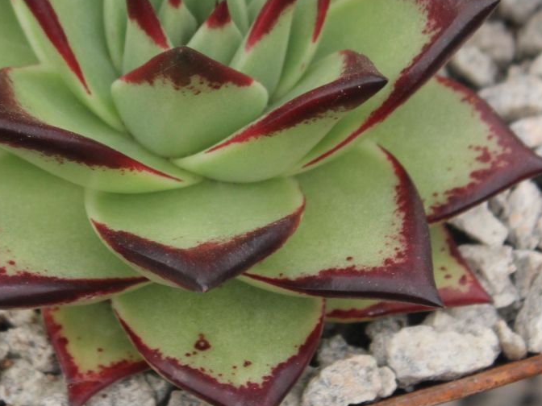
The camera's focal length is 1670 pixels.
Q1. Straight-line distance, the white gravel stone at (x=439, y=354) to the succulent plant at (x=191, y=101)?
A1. Roughly 4.1 cm.

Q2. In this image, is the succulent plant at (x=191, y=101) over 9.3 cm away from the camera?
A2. Yes.

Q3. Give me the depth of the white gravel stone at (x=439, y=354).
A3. Roughly 18.6 cm.

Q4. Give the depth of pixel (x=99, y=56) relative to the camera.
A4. Roughly 19.0 cm.

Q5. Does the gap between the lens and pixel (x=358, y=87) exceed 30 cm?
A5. No.

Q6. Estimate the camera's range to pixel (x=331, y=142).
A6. Roughly 18.2 cm.

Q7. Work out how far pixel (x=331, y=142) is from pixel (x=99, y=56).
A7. Roughly 2.9 cm.

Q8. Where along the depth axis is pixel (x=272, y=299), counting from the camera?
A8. Roughly 18.3 cm.

